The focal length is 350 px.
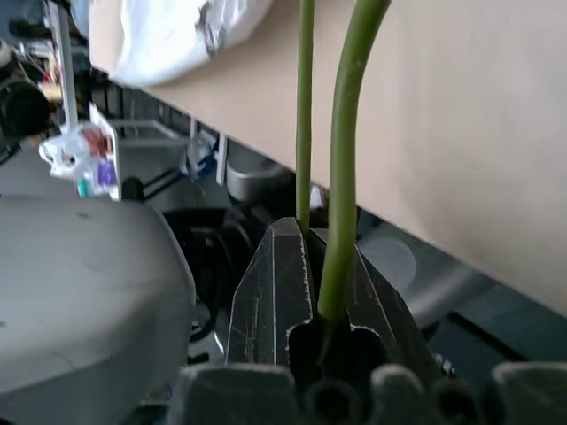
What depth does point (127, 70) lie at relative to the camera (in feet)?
1.033

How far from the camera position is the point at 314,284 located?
6.5cm

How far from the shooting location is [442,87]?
10.1 cm

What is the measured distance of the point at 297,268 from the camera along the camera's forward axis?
0.068 metres

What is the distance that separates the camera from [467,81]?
0.095m

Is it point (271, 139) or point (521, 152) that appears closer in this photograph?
point (521, 152)

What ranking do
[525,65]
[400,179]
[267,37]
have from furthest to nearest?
[267,37], [400,179], [525,65]

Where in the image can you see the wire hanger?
(342, 176)

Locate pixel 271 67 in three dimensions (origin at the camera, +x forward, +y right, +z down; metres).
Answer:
(0.162, -0.004, -0.067)

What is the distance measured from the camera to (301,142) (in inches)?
3.53

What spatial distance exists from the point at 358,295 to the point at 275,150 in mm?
118

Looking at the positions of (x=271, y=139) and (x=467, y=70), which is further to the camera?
(x=271, y=139)

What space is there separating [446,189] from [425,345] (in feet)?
0.199

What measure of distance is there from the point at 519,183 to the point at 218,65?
6.69 inches

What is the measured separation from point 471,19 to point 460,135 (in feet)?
0.098

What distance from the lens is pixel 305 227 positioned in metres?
0.092

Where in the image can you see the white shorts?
(177,34)

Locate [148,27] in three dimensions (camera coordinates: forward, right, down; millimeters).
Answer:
(265, -100, -141)

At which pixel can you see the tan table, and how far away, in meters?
[462, 133], 0.098 meters

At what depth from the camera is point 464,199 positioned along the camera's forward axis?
0.331 feet
